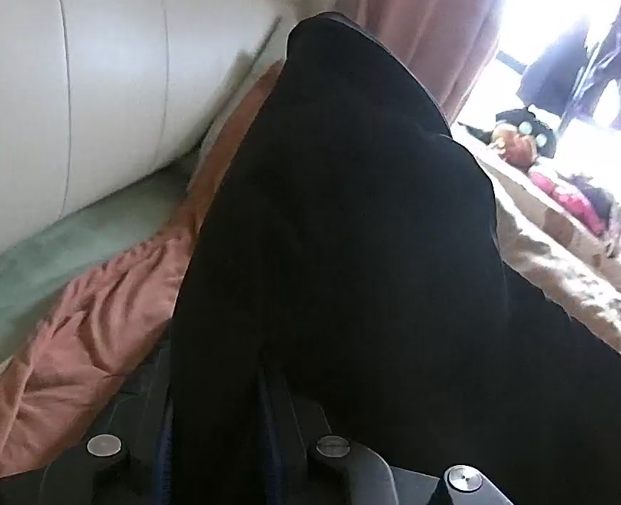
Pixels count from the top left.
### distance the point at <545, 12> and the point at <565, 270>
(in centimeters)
About 138.5 cm

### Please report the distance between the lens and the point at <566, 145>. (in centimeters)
About 214.9 cm

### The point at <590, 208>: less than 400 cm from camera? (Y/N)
Y

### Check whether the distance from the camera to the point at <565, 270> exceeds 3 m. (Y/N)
N

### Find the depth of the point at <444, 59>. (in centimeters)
About 148.0 cm

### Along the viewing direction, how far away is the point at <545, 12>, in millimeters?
About 1764 mm

